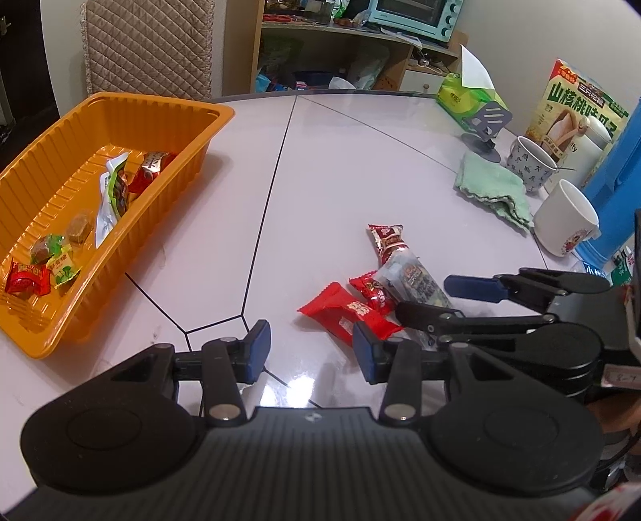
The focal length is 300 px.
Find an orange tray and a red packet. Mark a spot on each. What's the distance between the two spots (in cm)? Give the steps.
Orange tray: pixel (59, 188), depth: about 24.5 cm
Red packet: pixel (335, 308), depth: about 19.7 cm
Difference in the image plane: about 32.6 cm
Depth difference = 24.5 - 19.7 = 4.8 cm
Total distance = sqrt(difference in the image plane^2 + depth difference^2) = sqrt(32.6^2 + 4.8^2) = 33.0 cm
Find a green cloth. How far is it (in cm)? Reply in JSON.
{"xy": [488, 183], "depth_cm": 34.7}
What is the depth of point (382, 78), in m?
1.046
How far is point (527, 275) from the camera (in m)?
0.184
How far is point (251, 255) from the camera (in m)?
0.246
